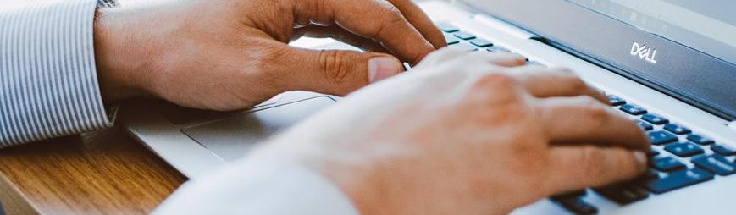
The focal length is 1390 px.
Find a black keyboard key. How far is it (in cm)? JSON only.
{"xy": [678, 180], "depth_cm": 76.0}
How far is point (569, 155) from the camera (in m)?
0.722
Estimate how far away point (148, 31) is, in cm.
87.4
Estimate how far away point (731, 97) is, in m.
0.868
